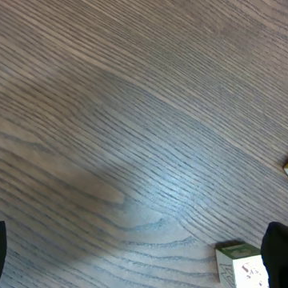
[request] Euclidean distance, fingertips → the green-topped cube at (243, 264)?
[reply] 14.9cm
